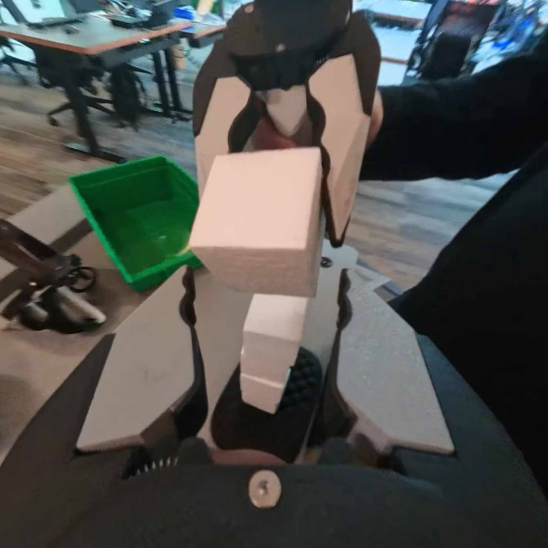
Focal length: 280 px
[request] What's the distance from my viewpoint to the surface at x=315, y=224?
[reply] 118 mm
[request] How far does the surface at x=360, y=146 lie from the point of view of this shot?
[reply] 138 mm
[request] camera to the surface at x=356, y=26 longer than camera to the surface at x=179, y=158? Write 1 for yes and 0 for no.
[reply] 0
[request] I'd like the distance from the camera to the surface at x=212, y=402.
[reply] 389 mm
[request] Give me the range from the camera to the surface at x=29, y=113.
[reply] 2889 mm
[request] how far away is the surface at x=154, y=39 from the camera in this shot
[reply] 2336 mm
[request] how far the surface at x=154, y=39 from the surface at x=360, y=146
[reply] 2996 mm
